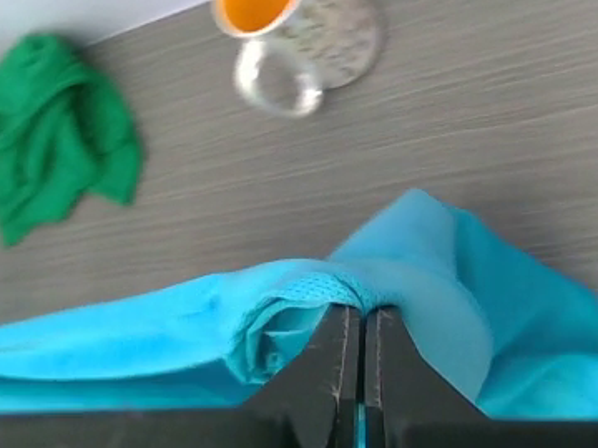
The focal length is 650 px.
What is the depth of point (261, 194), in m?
0.61
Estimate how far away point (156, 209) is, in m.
0.68
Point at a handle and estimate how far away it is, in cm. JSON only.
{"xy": [254, 52], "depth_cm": 49.4}
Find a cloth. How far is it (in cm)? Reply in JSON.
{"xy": [55, 131], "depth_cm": 69.7}
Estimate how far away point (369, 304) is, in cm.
14.0
